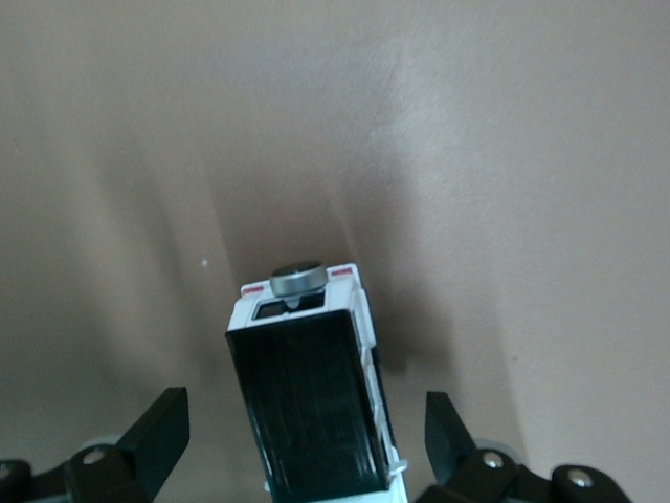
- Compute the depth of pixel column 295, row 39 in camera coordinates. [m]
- About 0.164 meters from the camera.
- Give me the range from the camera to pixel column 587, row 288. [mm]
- I'd say 181 millimeters.
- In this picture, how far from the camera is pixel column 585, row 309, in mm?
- It's roughly 183 millimeters from the lens.
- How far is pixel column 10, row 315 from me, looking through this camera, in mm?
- Depth: 190 millimeters.
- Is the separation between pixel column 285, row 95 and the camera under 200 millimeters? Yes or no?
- Yes
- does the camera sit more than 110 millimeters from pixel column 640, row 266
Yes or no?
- Yes
